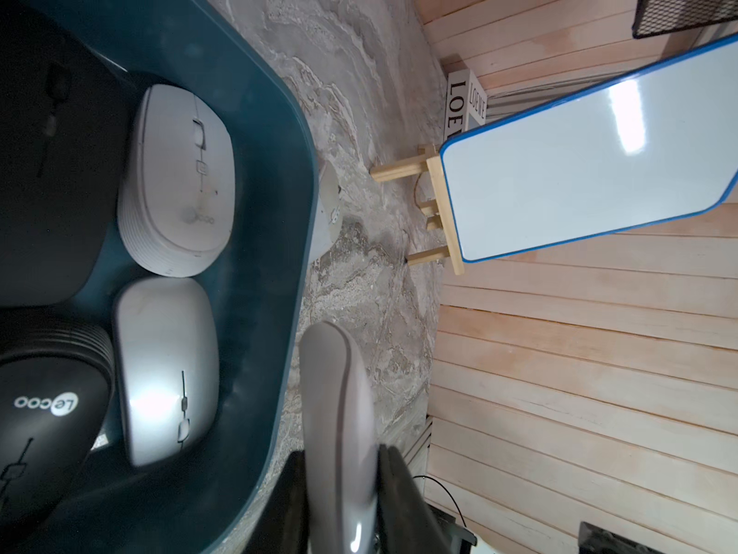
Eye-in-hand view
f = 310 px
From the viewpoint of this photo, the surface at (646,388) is 645 mm away.
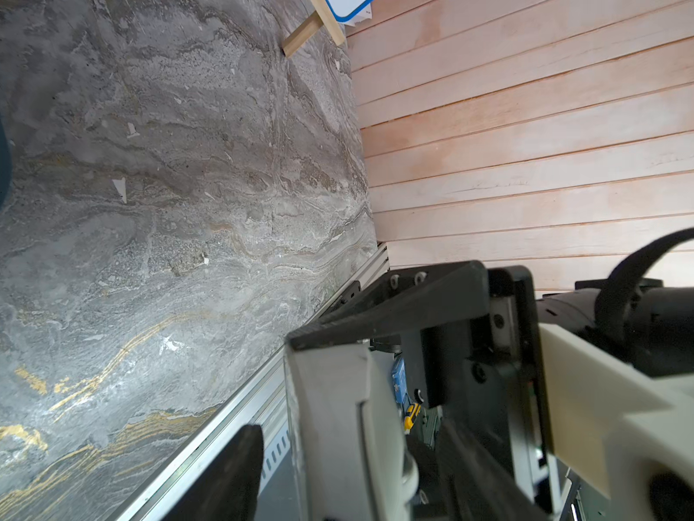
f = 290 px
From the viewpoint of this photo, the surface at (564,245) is 633 mm away.
